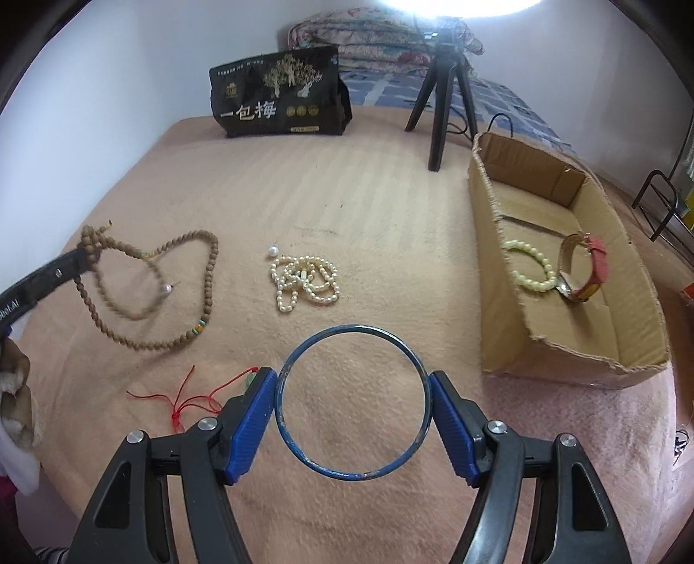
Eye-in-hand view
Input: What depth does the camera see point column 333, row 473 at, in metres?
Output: 0.095 m
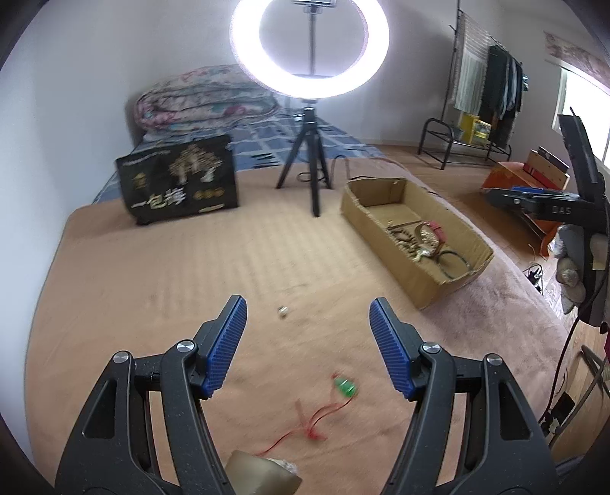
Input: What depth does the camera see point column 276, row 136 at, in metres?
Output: 0.876 m
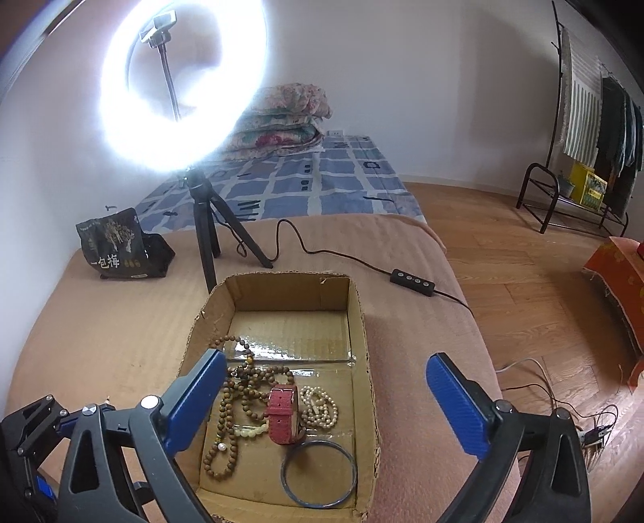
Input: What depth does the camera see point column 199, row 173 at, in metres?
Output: 0.276 m
